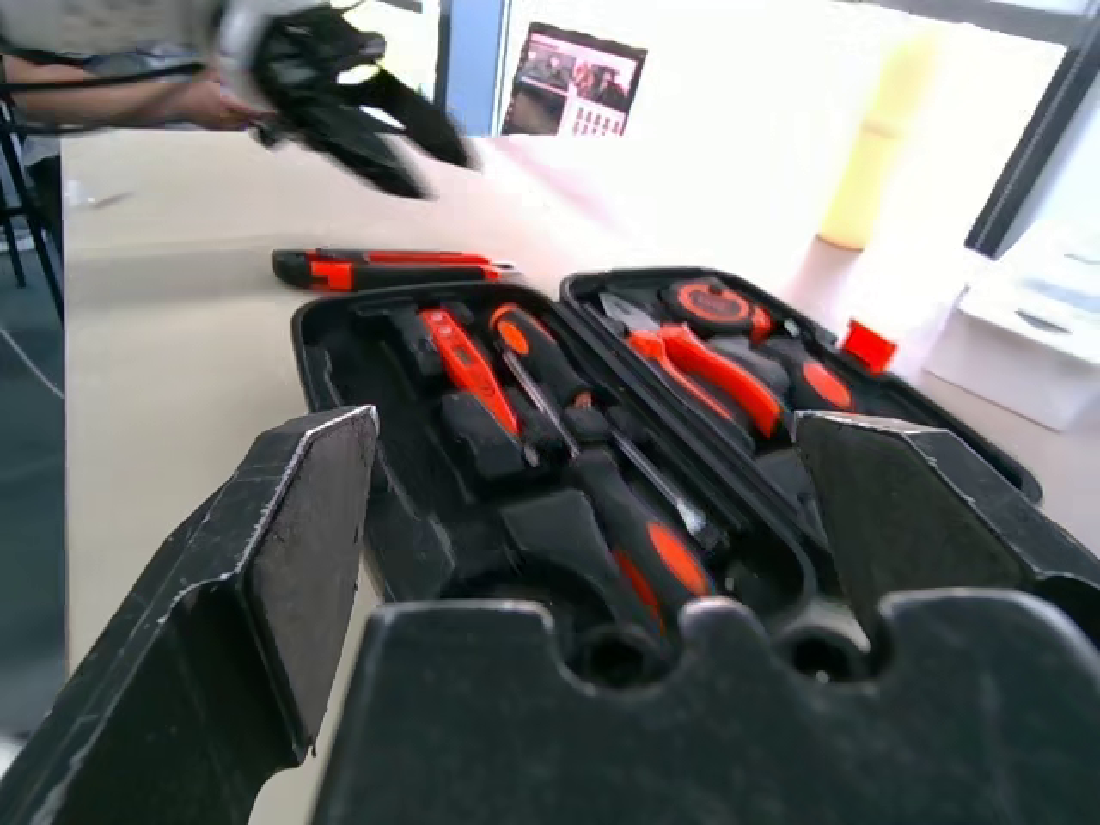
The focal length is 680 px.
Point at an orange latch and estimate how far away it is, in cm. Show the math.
Location: (868, 344)
Edges: (845, 336), (890, 362)
Size in pixels = √((890 − 845)² + (362 − 336)²) = 52 px
Physical size ≈ 2.8 cm
Depth = focal length × physical size ÷ size in pixels = 680 × 2.8 ÷ 52 = 36.6 cm
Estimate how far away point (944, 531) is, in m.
0.067
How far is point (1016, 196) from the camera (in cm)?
73.2
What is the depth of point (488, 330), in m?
0.359
